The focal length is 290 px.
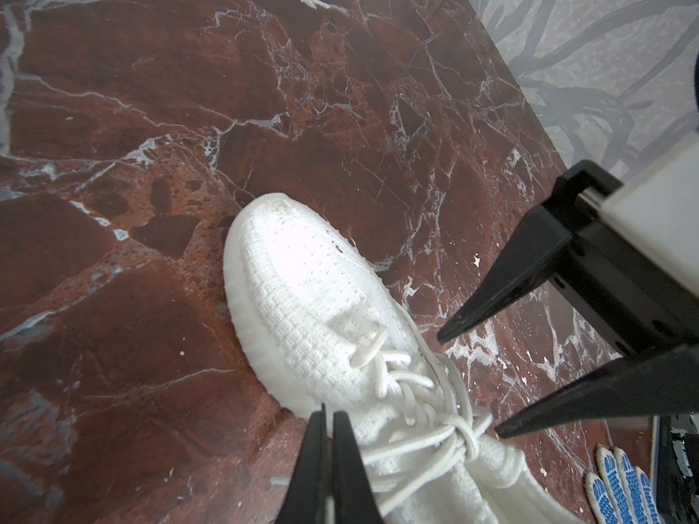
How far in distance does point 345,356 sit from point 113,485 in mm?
104

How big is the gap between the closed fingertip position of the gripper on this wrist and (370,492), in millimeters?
32

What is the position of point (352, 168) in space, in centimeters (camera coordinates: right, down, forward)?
(0.1, -7.2, 24.5)

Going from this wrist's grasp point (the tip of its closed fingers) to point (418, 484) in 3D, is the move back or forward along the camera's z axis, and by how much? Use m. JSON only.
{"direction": "forward", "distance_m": 0.022}

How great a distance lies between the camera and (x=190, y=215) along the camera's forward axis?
0.16 meters

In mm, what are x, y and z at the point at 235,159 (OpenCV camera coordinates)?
(-74, -62, 185)

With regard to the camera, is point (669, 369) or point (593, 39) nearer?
point (669, 369)

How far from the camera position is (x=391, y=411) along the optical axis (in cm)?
13.7

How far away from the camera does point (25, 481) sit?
0.322 feet

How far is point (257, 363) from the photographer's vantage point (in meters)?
0.14

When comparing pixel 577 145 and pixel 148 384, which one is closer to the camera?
pixel 148 384

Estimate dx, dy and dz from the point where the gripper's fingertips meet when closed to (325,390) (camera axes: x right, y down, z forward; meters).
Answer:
(-0.005, 0.005, 0.041)

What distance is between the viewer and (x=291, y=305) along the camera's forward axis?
137 millimetres

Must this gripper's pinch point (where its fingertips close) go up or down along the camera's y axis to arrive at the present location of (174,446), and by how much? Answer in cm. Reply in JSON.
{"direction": "down", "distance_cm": 2.6}

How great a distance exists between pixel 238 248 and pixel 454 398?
125 mm

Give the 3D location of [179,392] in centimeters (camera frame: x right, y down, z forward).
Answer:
(-8.0, 5.7, 13.2)

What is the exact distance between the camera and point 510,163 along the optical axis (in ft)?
1.41

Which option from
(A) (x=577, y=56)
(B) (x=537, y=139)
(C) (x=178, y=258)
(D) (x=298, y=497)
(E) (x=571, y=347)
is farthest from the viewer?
(A) (x=577, y=56)

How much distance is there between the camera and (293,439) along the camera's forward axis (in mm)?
155

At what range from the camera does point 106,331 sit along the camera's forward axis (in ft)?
0.41

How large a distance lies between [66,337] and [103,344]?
0.043 ft

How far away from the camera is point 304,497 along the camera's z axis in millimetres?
62

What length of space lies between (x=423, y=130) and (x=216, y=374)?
0.30 m

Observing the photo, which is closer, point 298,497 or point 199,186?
point 298,497

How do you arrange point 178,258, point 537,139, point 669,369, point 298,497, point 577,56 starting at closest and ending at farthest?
point 298,497
point 669,369
point 178,258
point 537,139
point 577,56

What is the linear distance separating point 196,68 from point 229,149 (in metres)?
0.06

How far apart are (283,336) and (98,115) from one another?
14.7cm
